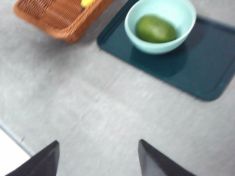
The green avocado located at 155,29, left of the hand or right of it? Right, as far as I can tell.
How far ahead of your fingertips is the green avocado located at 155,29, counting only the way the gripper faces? 0.272 meters ahead.
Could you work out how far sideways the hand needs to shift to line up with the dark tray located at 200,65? Probably 0.186 meters to the right.
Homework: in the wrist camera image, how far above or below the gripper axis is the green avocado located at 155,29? Go 0.060 meters up.
